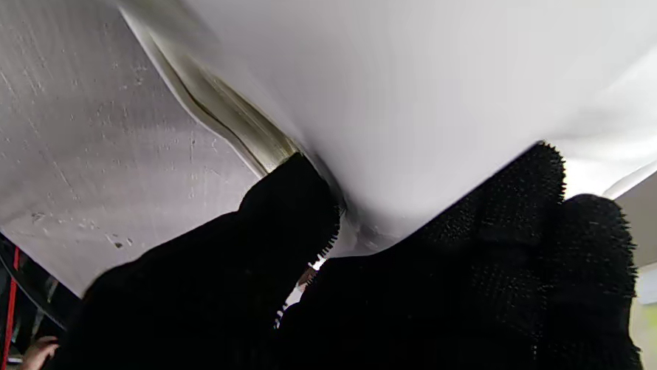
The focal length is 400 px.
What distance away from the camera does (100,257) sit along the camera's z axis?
0.377 metres

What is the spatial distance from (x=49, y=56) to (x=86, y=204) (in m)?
0.147

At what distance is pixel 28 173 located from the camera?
0.240 m

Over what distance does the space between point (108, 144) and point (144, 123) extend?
33 mm

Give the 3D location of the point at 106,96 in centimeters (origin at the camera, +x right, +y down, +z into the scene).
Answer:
(-10.2, -4.1, 18.6)

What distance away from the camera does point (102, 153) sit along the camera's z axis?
0.751ft

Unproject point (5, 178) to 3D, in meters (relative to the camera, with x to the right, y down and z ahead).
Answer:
(-0.195, -0.004, 0.243)

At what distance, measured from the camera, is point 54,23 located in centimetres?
15.0

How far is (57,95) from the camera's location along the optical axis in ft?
0.603

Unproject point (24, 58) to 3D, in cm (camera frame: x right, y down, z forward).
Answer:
(-12.5, -5.2, 16.4)

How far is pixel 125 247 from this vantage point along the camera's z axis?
0.357 m

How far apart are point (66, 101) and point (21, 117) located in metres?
0.028

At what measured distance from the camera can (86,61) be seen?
16.7 centimetres

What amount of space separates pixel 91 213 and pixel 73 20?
18.5cm

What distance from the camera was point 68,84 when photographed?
17.8 centimetres

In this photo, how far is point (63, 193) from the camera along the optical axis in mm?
265
